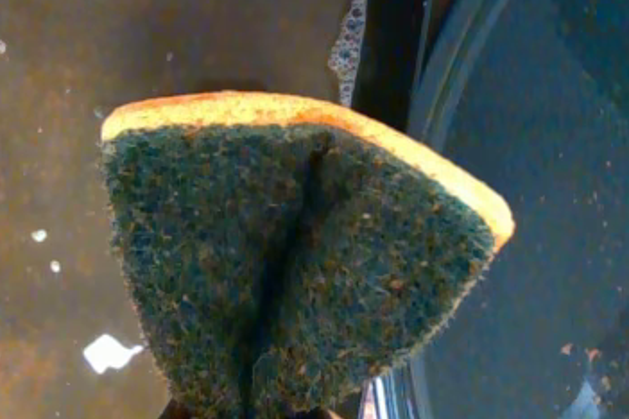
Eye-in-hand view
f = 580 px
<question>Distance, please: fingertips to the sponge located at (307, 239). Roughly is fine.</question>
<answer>~3 cm</answer>
